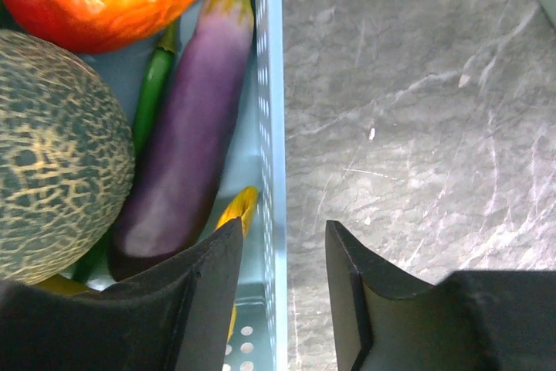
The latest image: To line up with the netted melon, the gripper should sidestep left.
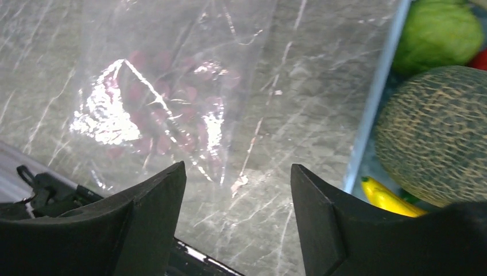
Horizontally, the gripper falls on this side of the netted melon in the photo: left
